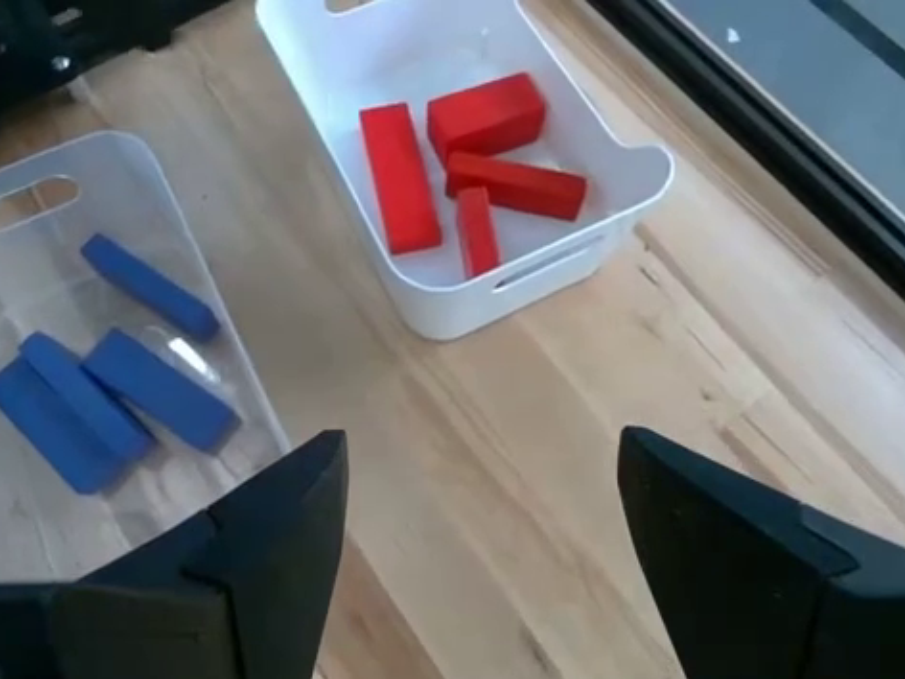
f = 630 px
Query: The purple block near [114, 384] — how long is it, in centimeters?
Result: 7.9 centimeters
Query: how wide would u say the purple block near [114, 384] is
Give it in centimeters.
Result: 2.4 centimeters
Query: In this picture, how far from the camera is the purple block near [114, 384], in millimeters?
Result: 300 millimeters
